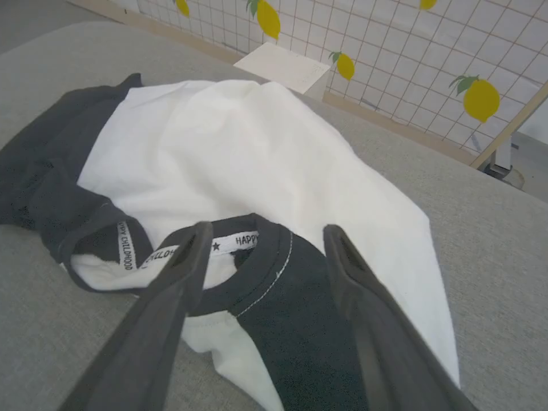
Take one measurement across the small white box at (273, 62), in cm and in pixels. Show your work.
Physical size ~ 21.8 cm
Edge pixels: (248, 53), (318, 80)
Size in pixels = sqrt((318 - 248)**2 + (80 - 53)**2) = 75 px
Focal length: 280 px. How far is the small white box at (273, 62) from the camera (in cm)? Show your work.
Depth = focal length * physical size / size in pixels = 280 * 21.8 / 75 = 81.4 cm
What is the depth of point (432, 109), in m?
0.712
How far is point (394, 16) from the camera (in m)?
0.623
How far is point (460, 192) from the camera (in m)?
0.266
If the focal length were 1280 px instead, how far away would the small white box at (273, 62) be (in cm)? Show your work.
Depth = focal length * physical size / size in pixels = 1280 * 21.8 / 75 = 372.1 cm
